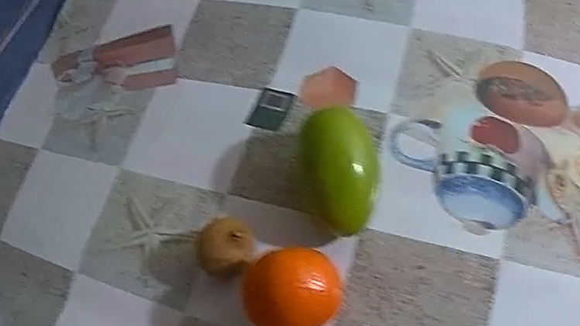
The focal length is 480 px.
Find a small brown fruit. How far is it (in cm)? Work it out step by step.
Position in the image: (227, 241)
Opposite edges: (225, 216), (225, 277)
Apparent size = 277 - 216 = 61 px
True size ≈ 2.5 cm
Depth = focal length * true size / apparent size = 480 * 2.5 / 61 = 19.7 cm
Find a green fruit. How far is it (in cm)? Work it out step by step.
Position in the image: (338, 157)
Opposite edges: (333, 107), (347, 235)
Apparent size = sqrt((347 - 333)^2 + (235 - 107)^2) = 129 px
True size ≈ 5.4 cm
Depth = focal length * true size / apparent size = 480 * 5.4 / 129 = 20.1 cm
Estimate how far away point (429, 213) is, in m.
0.210
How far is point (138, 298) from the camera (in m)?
0.215
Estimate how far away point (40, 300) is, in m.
0.222
